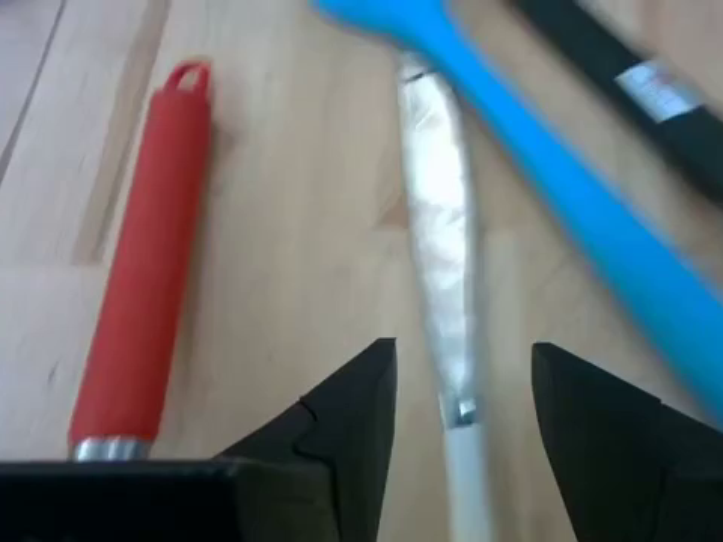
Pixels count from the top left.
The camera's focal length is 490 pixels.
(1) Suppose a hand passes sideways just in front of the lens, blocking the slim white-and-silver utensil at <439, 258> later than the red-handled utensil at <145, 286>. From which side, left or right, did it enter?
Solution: Left
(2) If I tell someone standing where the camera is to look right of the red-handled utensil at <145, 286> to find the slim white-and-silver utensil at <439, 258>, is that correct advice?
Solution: Yes
